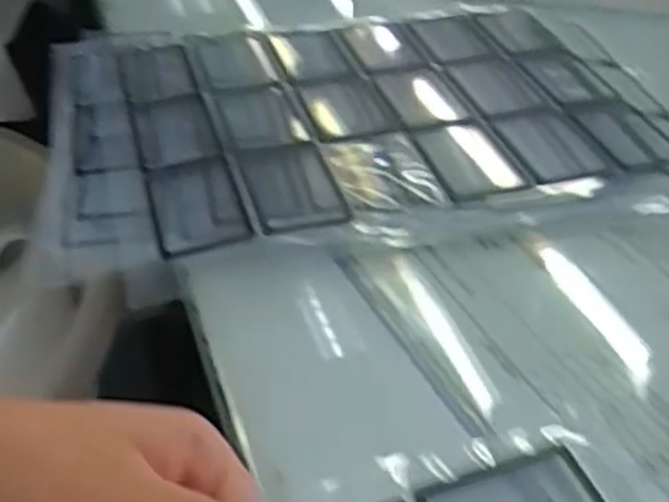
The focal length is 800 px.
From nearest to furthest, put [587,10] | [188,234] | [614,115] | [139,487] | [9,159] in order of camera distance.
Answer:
[139,487], [188,234], [614,115], [587,10], [9,159]

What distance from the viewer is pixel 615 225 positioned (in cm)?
37.7

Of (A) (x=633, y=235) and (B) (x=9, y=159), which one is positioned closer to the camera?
(A) (x=633, y=235)

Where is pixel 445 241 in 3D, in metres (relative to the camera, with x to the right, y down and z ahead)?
(0.051, -0.004, 0.369)

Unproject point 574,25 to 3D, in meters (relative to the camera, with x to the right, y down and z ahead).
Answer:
(0.177, -0.166, 0.585)

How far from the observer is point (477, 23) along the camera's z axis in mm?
534

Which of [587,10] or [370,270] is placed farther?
[587,10]

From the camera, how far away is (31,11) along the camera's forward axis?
34.55 inches

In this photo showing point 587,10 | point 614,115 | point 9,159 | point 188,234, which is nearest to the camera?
point 188,234

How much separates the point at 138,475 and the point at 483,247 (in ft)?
0.623

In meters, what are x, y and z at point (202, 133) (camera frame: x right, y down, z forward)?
(-0.070, -0.063, 0.423)

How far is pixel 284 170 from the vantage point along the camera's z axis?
0.391 meters

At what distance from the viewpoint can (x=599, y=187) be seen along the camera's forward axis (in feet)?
1.292

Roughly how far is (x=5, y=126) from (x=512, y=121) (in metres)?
0.572

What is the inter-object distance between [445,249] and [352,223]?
0.147 feet

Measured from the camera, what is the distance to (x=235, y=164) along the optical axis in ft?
1.294

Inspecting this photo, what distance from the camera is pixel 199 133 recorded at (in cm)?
42.3

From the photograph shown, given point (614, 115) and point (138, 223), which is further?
point (614, 115)

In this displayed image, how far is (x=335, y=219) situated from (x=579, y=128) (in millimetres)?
169

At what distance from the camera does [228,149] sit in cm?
40.4

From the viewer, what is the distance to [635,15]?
58.2cm

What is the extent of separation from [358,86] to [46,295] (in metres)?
0.519

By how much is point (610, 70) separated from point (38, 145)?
56.1 cm
